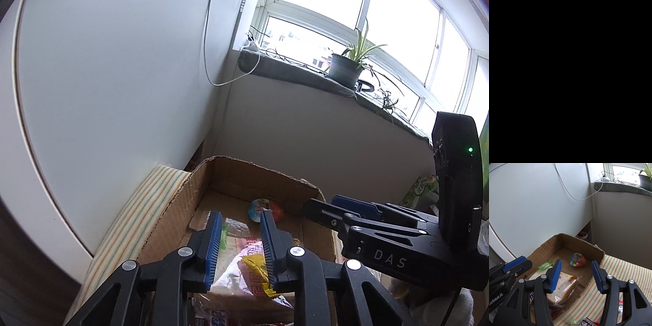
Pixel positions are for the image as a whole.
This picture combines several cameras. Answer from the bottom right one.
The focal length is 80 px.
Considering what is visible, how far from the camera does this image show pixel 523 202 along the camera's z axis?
0.200 metres

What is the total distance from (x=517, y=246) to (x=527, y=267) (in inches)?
6.86

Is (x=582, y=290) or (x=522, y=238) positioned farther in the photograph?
(x=522, y=238)

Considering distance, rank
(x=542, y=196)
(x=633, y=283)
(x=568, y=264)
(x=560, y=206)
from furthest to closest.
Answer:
1. (x=560, y=206)
2. (x=542, y=196)
3. (x=568, y=264)
4. (x=633, y=283)

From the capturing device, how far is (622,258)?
67.9 cm

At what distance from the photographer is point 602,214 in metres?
0.545

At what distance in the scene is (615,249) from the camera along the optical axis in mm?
678

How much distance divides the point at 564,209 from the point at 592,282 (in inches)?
13.52

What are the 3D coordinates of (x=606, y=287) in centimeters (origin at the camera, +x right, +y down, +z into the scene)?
(3.6, 4.5, 6.4)

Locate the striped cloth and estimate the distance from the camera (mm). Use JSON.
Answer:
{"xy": [631, 276], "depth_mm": 148}

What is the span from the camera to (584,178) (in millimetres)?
372

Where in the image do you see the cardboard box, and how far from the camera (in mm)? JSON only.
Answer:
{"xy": [550, 243], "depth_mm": 241}

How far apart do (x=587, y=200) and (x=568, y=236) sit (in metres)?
0.409

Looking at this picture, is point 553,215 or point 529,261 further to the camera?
point 553,215

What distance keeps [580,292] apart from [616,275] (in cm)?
10.5

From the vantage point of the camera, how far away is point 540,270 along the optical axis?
7.22 inches

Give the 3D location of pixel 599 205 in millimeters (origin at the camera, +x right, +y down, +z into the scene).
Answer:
(220, -300, 514)

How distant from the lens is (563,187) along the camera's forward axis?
0.295m

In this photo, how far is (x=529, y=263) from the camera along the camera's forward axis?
0.393 ft
